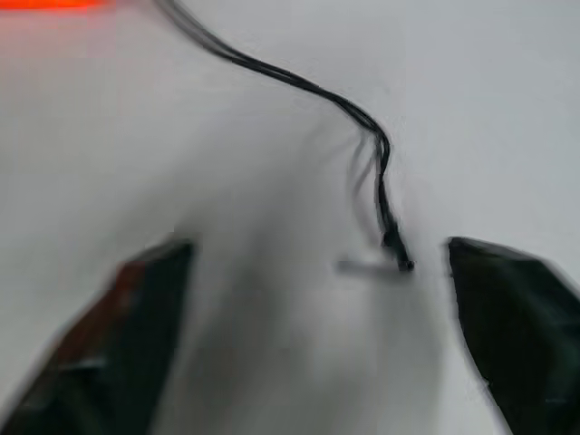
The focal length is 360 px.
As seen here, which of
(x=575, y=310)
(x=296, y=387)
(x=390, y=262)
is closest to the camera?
(x=575, y=310)

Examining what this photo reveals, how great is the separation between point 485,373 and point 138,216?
0.333 feet

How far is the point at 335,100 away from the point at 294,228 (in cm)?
7.1

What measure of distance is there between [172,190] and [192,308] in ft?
0.14

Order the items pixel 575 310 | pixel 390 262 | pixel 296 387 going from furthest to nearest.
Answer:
pixel 390 262
pixel 296 387
pixel 575 310

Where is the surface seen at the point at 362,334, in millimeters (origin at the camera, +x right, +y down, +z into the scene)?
(23, 35, 106)

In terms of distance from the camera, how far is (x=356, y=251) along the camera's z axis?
0.405 ft

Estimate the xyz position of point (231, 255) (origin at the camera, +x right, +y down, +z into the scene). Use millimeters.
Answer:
(-17, 12, 111)

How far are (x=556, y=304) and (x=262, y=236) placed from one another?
79 millimetres

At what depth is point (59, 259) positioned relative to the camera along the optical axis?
9.6 centimetres

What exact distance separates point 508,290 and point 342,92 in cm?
12.1

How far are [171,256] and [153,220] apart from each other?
0.04 metres

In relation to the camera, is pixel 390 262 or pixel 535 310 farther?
pixel 390 262

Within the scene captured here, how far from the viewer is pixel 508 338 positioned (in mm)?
69

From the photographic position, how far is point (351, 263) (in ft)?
0.40

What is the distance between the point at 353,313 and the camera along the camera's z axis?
110 mm

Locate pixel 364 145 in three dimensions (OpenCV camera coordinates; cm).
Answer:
(3.4, -3.0, 15.2)

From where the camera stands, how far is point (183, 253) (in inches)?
3.31

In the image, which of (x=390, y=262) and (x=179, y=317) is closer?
(x=179, y=317)

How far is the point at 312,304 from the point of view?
0.357ft

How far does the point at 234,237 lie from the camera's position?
0.12 meters

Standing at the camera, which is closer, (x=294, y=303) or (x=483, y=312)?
(x=483, y=312)

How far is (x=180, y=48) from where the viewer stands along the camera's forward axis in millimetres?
154
